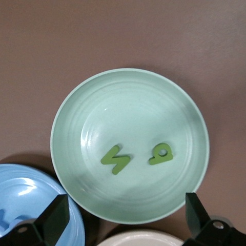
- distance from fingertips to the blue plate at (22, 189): 210 millimetres
